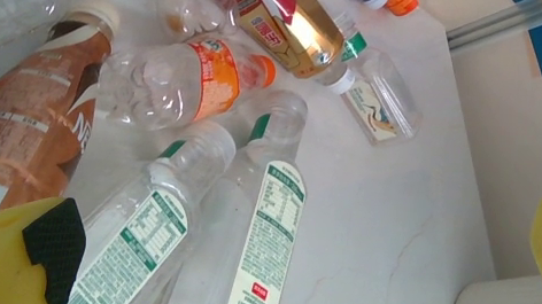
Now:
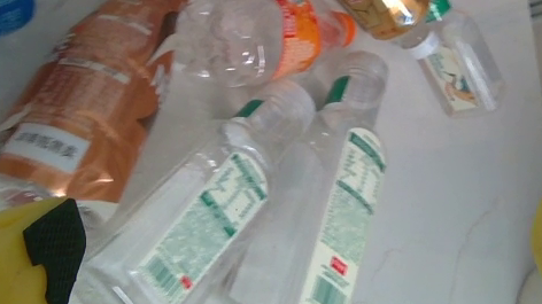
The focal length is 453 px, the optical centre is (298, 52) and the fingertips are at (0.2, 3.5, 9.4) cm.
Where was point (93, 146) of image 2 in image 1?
[12, 192]
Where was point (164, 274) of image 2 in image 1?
out of view
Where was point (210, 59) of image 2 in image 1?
[131, 105]
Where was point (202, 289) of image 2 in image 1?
out of view
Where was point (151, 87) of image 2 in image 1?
[72, 134]
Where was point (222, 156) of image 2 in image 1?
[144, 194]
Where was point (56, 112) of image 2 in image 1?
out of view
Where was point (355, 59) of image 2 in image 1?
[275, 97]
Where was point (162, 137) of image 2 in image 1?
[85, 180]
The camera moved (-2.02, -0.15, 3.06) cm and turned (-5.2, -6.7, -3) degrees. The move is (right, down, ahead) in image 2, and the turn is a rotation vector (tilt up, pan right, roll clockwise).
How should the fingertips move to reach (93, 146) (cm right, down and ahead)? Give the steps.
In image 1: (12, 192)
Lens distortion: small, but the point shifts too little to triangulate reliably
Depth ≈ 17.8 cm
Right of the camera = (x - centre x) * depth / focal length = (93 - 298) * 17.8 / 453 = -8.1 cm
Down from the camera = (y - centre y) * depth / focal length = (146 - 52) * 17.8 / 453 = 3.7 cm
Offset = (right, down, depth) - fingertips = (-8.1, 3.7, 17.8) - (0.2, 3.5, 9.4) = (-8.3, 0.2, 8.4) cm
Would the fingertips close on that exact spot? no
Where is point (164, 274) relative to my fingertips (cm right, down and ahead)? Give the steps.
In image 1: out of view, so can't triangulate
Depth ≈ 18.7 cm
Right of the camera ≈ -5.6 cm
Down from the camera ≈ 9.3 cm
Offset = (right, down, depth) - fingertips = (-5.6, 9.3, 18.7) - (0.2, 3.5, 9.4) = (-5.8, 5.8, 9.3) cm
Would the fingertips close on that exact spot? no
